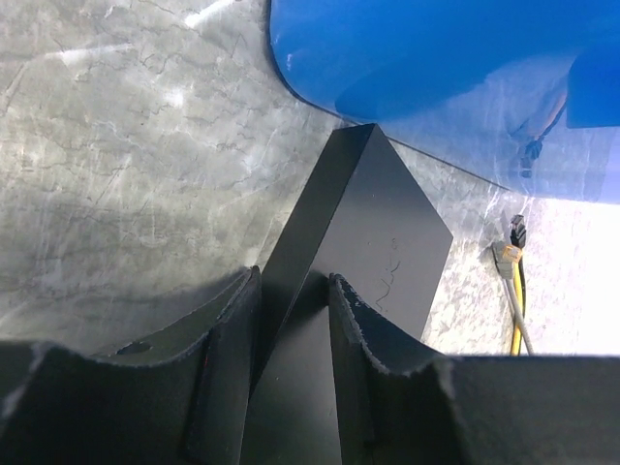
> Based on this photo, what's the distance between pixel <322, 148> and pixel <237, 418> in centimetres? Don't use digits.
twelve centimetres
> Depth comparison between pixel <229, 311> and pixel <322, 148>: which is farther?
pixel <322, 148>
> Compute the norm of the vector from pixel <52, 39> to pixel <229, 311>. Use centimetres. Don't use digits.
nine centimetres
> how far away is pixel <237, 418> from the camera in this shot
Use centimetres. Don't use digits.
eleven centimetres
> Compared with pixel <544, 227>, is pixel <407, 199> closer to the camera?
yep
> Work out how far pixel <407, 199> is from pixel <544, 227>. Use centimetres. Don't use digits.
thirty-seven centimetres
